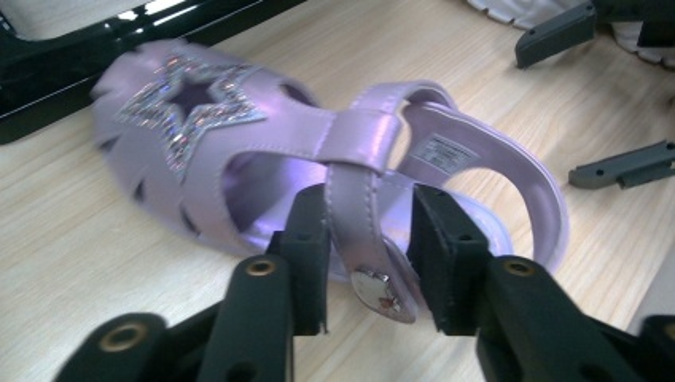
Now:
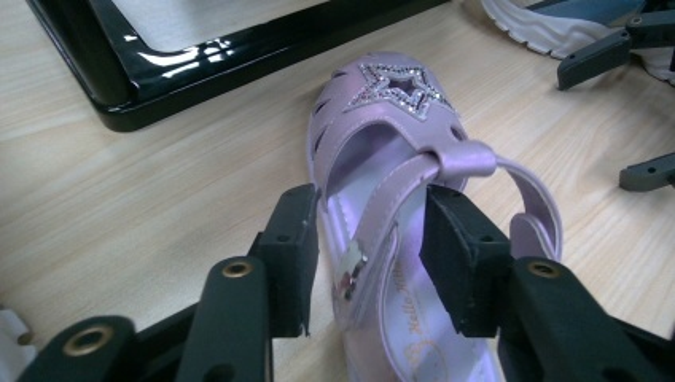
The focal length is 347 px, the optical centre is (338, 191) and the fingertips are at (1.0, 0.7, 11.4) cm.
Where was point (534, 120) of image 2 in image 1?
[486, 106]
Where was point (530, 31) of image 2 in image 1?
out of view
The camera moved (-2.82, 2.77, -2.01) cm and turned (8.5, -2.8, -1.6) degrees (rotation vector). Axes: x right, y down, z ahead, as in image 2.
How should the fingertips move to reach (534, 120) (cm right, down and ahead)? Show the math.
In image 1: (486, 106)
Lens distortion: small
With the camera's turn undone = (486, 106) rotated by (-8.5, 2.8, 1.6) degrees = (504, 162)
Parallax in y = 162 - 120 = 42 px
Pixels from centre = 162 - 191 = -29 px
Depth = (focal length * move down - pixels from centre * move ahead) / parallax = (347 * 2.77 - (-29) * (-2.01)) / 42 = (961.19 - 58.29) / 42 = 902.9 / 42 = 21.5 cm
Right of the camera ~ 12.3 cm
Down from the camera ~ -4.5 cm
From the fingertips = (right, down, depth) - fingertips = (12.3, -4.5, 21.5) - (1.0, 0.7, 11.4) = (11.3, -5.2, 10.1) cm
If I closed now, would that point be between the fingertips? no
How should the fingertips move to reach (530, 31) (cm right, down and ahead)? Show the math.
In image 1: out of view, so can't triangulate
Estimated depth ~ 24.2 cm
Right of the camera ~ 13.6 cm
Down from the camera ~ -11.3 cm
From the fingertips = (right, down, depth) - fingertips = (13.6, -11.3, 24.2) - (1.0, 0.7, 11.4) = (12.6, -12.0, 12.8) cm
If I closed now, would that point be between the fingertips? no
